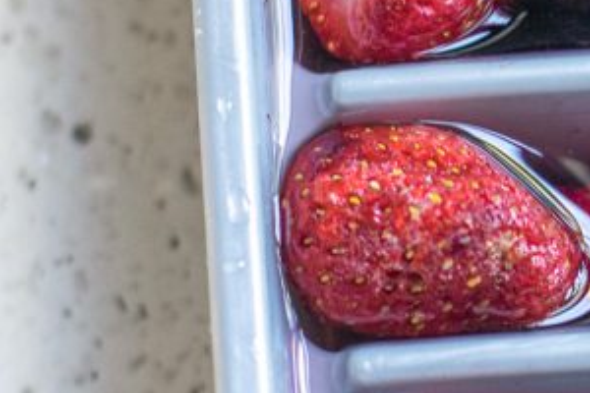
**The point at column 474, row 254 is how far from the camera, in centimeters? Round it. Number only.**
35

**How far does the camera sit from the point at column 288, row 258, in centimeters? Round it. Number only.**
35

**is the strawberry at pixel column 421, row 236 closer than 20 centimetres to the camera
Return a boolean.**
false

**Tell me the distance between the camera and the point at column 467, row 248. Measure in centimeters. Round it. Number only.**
35

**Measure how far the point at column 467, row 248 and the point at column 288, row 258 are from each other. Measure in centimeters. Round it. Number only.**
2

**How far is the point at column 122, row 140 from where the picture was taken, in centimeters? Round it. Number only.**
39

